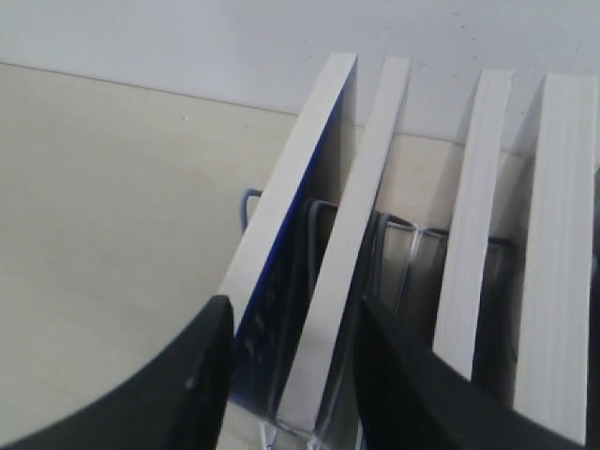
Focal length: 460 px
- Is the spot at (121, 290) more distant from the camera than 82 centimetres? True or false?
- False.
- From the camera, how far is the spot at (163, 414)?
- 6.7 centimetres, roughly.
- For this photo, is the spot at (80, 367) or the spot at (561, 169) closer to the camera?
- The spot at (561, 169) is nearer.
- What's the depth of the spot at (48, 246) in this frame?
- That's 42.5 centimetres.
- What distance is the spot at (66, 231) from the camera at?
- About 43.1 centimetres from the camera.
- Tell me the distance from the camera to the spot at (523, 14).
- It's roughly 29.3 centimetres from the lens.
